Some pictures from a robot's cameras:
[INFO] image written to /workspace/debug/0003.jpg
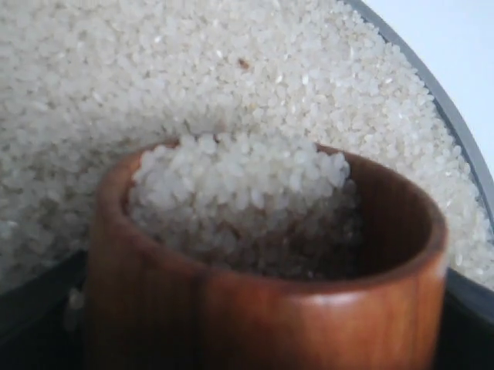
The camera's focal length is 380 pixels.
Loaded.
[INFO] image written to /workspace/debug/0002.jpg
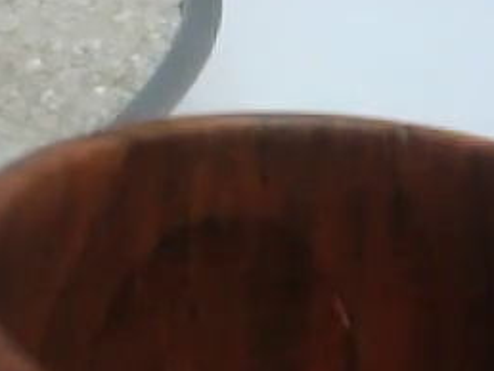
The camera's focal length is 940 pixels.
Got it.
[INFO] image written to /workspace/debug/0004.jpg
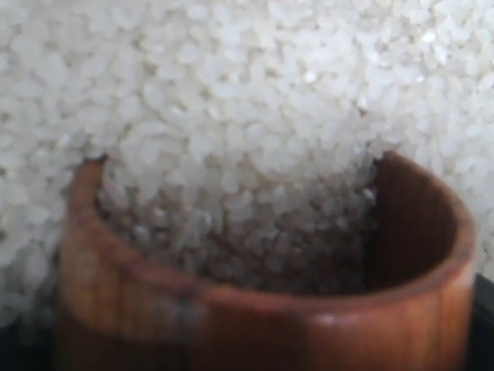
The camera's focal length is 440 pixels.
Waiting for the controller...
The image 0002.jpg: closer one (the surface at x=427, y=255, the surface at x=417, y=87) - the surface at x=427, y=255
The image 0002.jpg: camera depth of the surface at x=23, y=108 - 20.7 centimeters
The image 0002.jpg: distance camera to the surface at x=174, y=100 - 18.9 centimeters
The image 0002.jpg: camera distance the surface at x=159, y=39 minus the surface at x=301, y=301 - 9.2 centimeters
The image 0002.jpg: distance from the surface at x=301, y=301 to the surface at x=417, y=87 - 15.3 centimeters
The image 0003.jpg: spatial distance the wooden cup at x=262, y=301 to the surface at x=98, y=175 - 7.0 centimeters
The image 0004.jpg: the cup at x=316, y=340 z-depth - 5.8 centimeters
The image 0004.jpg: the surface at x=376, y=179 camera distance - 10.9 centimeters
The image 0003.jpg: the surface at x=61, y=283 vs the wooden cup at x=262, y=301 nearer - the wooden cup at x=262, y=301
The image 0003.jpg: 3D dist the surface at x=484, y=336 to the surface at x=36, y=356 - 8.3 centimeters
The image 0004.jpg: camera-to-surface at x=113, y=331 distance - 6.4 centimeters
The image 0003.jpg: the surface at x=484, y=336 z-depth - 7.0 centimeters
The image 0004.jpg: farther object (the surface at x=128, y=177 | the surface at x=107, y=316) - the surface at x=128, y=177
